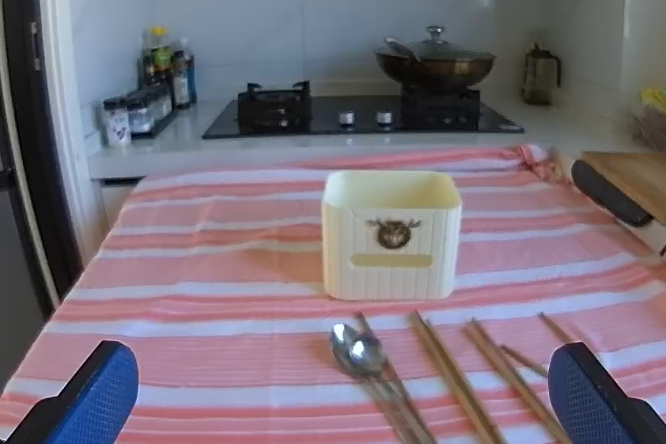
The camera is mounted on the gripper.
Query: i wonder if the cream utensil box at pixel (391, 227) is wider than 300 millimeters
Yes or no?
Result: No.
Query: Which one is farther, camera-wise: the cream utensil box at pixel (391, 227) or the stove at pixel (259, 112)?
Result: The stove.
